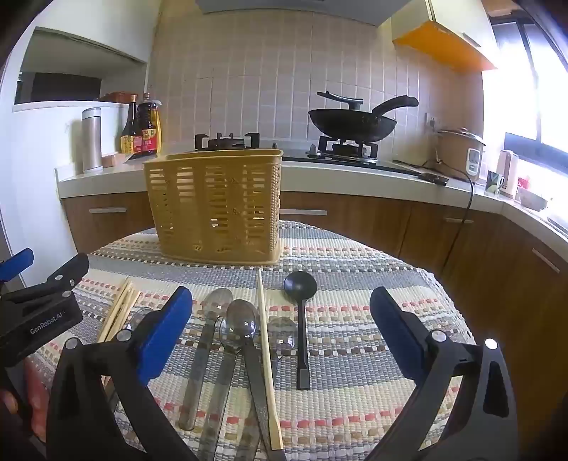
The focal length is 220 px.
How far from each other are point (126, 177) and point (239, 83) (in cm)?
70.8

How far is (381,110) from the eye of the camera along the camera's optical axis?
47.6 cm

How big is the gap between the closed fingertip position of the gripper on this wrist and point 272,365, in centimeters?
8.6

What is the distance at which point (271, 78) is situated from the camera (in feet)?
2.668

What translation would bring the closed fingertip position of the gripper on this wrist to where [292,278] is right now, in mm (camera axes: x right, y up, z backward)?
(10, -19, -122)

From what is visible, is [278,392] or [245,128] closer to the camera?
[278,392]

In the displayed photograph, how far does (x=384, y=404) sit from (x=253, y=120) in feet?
3.375

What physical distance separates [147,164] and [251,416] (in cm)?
29.6

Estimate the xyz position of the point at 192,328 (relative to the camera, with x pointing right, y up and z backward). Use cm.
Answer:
(-9.2, -9.9, -19.2)

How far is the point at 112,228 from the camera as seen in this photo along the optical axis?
1.487ft

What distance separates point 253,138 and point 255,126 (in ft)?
0.919

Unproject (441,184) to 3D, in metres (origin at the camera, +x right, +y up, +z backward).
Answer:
(0.389, 0.115, -0.428)

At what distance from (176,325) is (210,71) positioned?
108.2cm

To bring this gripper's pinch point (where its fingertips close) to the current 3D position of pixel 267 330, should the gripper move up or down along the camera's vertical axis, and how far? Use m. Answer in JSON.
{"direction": "down", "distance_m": 0.061}

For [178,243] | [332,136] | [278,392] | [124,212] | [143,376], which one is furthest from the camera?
[332,136]

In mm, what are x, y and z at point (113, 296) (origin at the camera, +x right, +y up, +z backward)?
(-220, -86, -210)

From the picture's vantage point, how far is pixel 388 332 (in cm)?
8.3

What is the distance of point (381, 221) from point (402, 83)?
2.921 ft

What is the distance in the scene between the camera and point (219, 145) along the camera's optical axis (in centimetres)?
64.1

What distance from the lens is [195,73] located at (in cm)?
76.9

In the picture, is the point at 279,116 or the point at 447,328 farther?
the point at 279,116

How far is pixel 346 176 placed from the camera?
0.421 metres

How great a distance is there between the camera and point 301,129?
3.025 feet

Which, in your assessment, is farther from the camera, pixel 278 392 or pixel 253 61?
pixel 253 61

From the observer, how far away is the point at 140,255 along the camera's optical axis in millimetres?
299

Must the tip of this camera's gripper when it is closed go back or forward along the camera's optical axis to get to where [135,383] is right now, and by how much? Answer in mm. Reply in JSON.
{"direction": "back", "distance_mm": 86}

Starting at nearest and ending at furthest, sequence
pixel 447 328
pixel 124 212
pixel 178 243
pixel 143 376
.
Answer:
pixel 143 376 → pixel 447 328 → pixel 178 243 → pixel 124 212
